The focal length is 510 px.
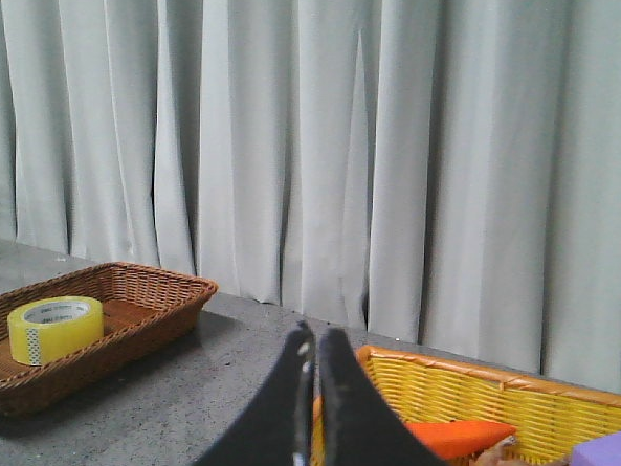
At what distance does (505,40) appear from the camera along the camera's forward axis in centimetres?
59.5

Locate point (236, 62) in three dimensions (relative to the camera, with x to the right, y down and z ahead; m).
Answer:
(-0.112, -0.257, 0.771)

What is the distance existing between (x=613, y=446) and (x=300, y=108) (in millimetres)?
550

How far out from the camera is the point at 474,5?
24.84 inches

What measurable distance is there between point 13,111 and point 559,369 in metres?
1.130

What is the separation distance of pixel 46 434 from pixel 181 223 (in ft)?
1.458

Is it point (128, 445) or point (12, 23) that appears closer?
point (128, 445)

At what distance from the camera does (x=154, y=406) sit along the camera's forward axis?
0.581m

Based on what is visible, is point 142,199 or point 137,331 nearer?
point 137,331

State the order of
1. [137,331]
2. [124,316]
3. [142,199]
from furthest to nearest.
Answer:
[142,199] > [124,316] > [137,331]

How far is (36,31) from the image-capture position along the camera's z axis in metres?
0.996

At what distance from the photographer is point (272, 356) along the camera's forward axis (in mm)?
698

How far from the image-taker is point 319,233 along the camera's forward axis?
2.499 ft

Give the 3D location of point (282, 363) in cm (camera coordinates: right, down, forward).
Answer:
(-0.5, 2.4, 9.4)

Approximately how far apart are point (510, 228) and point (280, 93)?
39.0 centimetres

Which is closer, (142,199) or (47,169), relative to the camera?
(142,199)

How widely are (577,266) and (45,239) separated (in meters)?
1.033

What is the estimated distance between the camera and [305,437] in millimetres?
74

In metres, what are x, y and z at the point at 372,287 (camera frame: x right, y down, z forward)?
(0.090, 0.079, 0.747)

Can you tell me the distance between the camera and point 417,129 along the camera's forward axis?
0.677 metres

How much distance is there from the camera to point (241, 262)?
867mm

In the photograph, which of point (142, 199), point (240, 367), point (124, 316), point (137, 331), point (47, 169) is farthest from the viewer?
point (47, 169)

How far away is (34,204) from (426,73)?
34.51 inches
